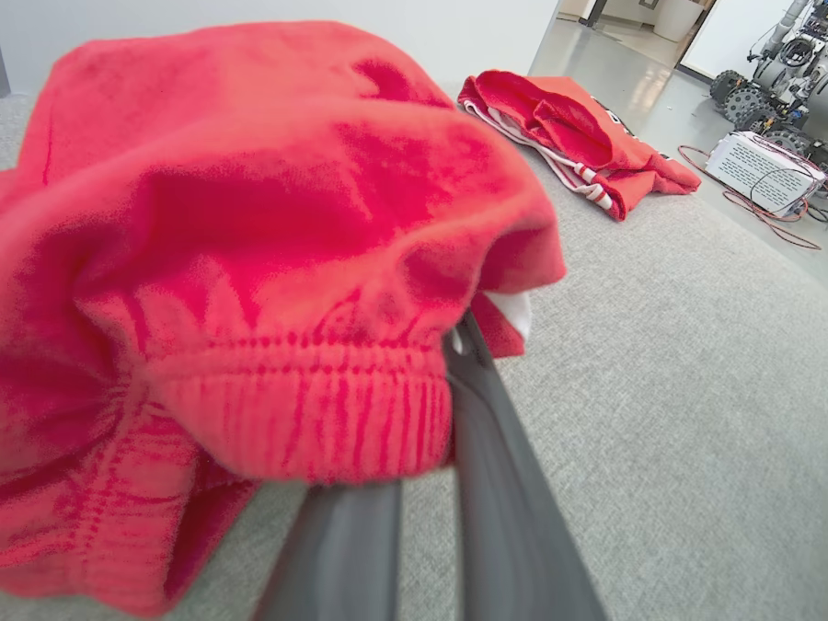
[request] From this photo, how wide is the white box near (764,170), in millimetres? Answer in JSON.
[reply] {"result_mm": 192}
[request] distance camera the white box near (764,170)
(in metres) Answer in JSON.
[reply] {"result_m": 1.460}
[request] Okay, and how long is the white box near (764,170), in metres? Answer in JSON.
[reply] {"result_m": 0.345}
